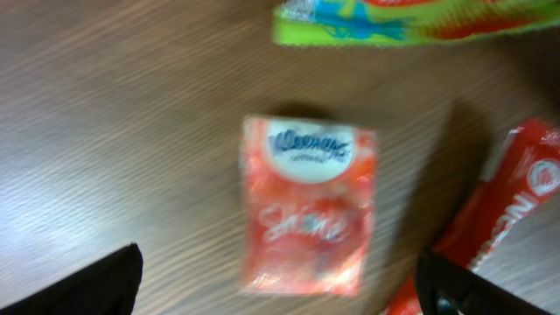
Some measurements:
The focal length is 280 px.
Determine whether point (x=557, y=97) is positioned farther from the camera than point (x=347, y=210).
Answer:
Yes
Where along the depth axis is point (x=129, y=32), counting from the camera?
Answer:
13.4 centimetres
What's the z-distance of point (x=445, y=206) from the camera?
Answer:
14.8 centimetres
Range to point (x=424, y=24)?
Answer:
13.5 centimetres
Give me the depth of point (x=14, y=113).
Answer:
13.5 centimetres
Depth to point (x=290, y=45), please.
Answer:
13.8 centimetres
